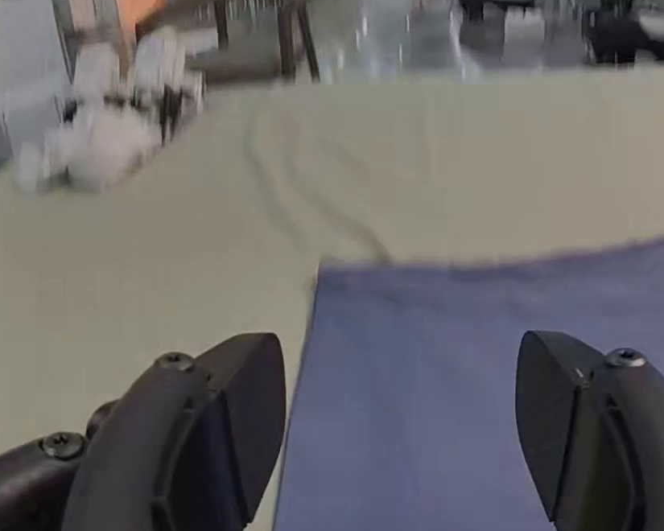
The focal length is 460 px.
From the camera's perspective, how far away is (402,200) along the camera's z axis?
22.07 inches

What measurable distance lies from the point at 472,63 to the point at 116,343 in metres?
2.836

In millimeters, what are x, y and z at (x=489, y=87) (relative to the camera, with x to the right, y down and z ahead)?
(324, -359, 844)

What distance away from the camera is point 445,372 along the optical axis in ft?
1.177

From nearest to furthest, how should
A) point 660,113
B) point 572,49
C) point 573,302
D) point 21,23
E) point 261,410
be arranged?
point 261,410 < point 573,302 < point 660,113 < point 21,23 < point 572,49

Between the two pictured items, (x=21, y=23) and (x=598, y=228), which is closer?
(x=598, y=228)

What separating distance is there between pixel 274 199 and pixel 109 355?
11.62 inches

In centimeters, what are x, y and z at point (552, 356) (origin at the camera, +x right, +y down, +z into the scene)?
(4.4, 2.1, 8.8)

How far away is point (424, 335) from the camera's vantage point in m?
0.392

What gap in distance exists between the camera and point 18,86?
1.951 metres

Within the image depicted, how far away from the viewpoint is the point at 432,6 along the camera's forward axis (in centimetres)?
433.6

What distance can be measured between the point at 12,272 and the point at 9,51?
208.3 cm

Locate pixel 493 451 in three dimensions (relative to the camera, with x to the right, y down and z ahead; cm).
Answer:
(10.6, 13.7, 29.8)

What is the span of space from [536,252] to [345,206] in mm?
239

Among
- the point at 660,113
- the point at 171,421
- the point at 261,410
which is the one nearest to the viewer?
the point at 171,421

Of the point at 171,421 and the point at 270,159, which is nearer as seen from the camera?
the point at 171,421

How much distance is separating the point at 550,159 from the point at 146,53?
2.705ft

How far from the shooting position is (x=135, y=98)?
877 mm

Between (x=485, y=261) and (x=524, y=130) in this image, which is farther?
(x=524, y=130)

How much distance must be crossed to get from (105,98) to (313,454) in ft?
3.006

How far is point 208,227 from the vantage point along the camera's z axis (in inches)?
22.70

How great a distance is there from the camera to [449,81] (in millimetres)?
901

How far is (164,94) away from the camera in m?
0.861
